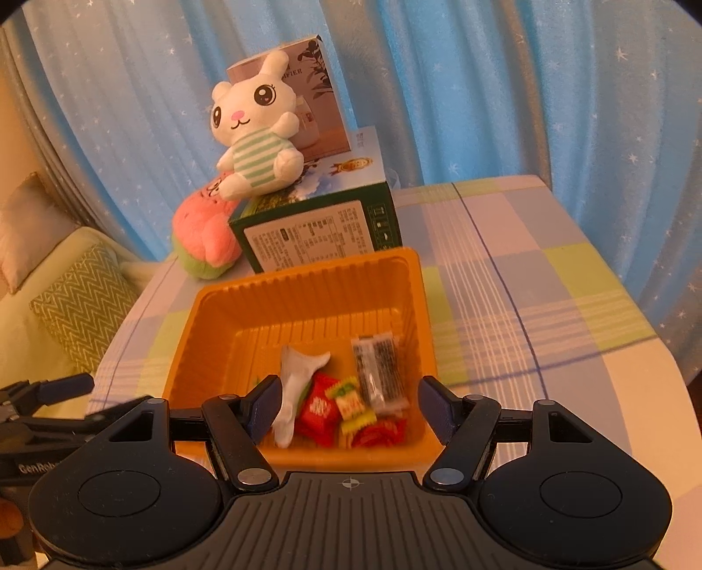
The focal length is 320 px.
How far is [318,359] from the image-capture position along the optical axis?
35.2 centimetres

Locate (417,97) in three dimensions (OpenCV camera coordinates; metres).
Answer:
(0.131, -0.397, 0.537)

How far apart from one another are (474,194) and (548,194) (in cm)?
13.6

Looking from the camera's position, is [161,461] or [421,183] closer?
[161,461]

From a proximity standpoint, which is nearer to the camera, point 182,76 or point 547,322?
point 547,322

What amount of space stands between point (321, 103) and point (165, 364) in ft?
1.447

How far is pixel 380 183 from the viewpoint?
351 mm

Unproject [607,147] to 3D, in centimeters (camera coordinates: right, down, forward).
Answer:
(52.8, -31.8, 45.9)

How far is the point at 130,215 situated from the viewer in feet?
3.599

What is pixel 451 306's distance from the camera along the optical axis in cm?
37.0

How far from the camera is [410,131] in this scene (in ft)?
1.804

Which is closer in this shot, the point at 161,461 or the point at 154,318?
the point at 161,461

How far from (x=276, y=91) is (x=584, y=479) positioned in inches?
16.95

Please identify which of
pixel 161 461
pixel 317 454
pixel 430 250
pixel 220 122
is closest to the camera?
pixel 161 461

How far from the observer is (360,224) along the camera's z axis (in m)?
0.388

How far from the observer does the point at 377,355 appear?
12.49 inches

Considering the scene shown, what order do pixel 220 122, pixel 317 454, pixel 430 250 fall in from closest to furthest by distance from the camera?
pixel 317 454
pixel 220 122
pixel 430 250

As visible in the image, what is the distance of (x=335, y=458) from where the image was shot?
223mm

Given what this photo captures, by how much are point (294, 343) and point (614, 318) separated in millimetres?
381

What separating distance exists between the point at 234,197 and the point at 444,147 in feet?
1.570

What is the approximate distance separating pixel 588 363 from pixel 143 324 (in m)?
0.666

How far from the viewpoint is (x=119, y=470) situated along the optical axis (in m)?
0.049

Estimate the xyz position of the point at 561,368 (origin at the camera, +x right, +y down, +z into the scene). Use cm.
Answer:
(21.1, 6.5, 27.5)
